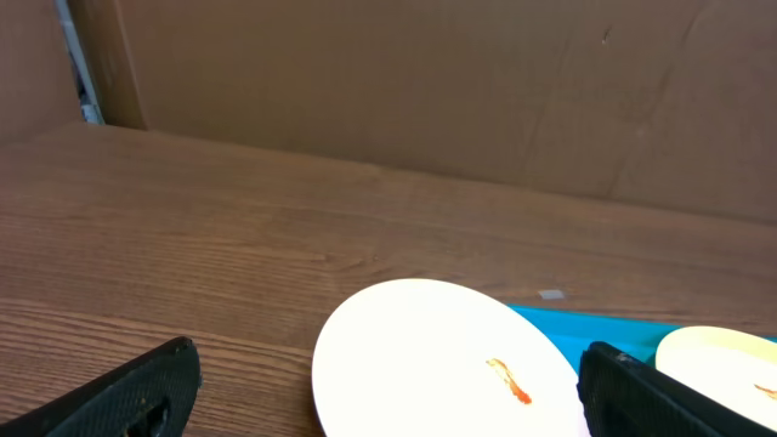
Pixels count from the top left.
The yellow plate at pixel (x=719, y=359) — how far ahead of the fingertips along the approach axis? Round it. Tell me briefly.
18 cm from the fingertips.
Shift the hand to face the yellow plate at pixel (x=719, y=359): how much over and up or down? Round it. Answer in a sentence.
The move is 28 cm right and 18 cm down.
